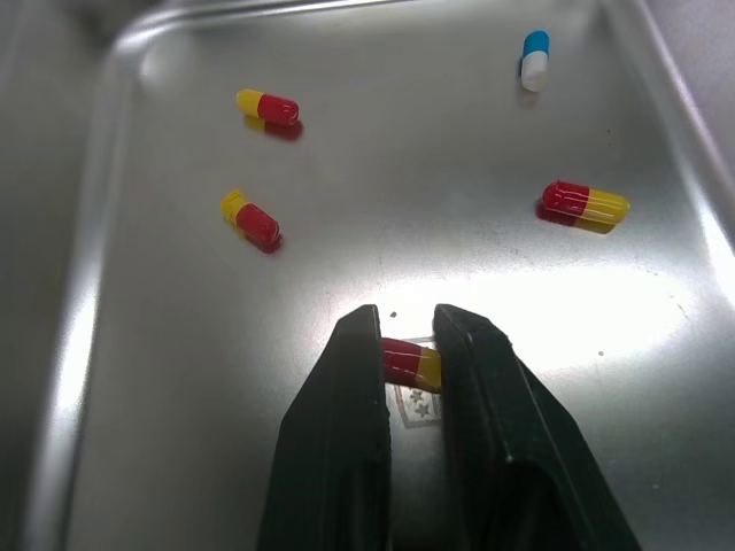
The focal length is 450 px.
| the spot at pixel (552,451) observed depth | 6.0 centimetres. |
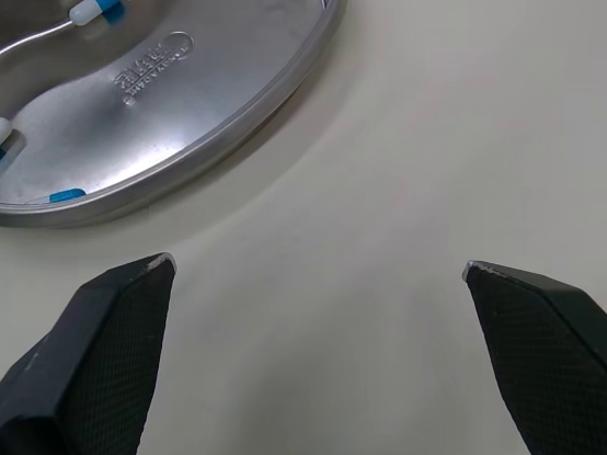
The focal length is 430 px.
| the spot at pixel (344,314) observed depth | 13.0 centimetres. |
